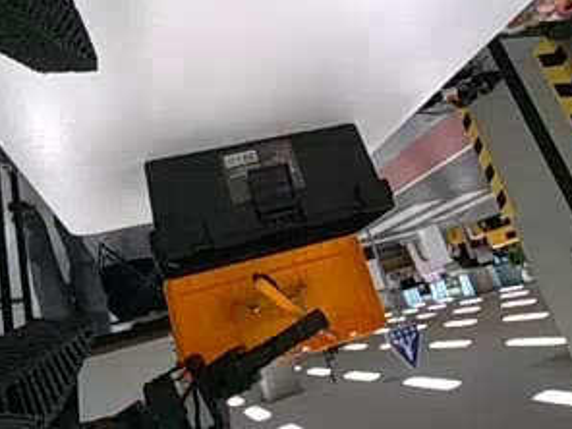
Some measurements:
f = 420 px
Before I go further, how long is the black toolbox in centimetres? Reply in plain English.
Probably 32.7 cm.

